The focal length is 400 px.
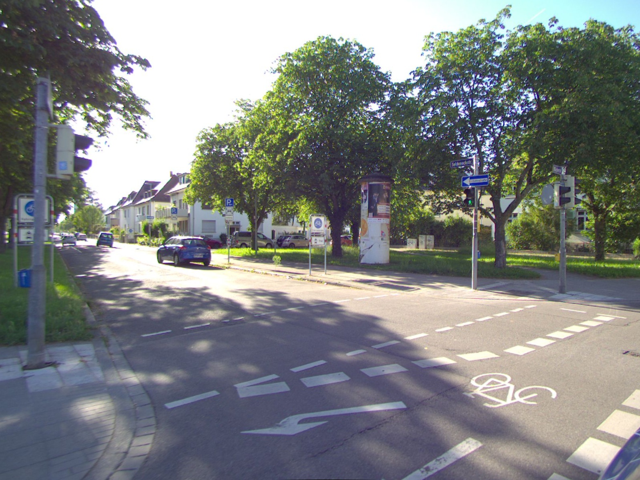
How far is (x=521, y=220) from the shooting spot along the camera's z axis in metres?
33.0

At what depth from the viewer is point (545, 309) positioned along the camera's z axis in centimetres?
799

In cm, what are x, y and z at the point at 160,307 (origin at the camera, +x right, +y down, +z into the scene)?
(-338, 137, 851)

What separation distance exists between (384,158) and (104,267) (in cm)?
1436

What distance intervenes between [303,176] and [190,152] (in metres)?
14.4

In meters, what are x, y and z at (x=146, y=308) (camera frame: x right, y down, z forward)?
(-3.63, 1.37, 8.40)

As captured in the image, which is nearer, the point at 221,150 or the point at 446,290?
the point at 446,290

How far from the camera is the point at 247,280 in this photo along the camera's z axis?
12814mm

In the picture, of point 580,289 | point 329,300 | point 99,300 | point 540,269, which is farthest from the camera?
point 540,269

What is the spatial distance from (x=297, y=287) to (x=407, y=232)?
3416 centimetres

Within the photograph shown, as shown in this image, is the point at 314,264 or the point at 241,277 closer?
the point at 241,277

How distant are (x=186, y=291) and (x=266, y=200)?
1828 cm

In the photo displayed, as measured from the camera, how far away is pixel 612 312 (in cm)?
766

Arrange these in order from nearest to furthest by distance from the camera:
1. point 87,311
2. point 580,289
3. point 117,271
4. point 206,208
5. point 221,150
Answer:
point 87,311 → point 580,289 → point 117,271 → point 221,150 → point 206,208

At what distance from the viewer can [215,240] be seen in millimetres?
44565

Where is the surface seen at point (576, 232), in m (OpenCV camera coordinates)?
(21.82, -0.62, 33.32)

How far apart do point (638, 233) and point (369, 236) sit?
71.6 feet

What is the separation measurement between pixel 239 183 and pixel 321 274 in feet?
51.5

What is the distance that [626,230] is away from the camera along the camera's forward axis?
27.5 meters

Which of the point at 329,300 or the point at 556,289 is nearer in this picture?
the point at 329,300

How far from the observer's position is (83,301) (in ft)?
27.6

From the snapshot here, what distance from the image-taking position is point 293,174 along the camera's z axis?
20.7 meters

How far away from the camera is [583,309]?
26.6 ft
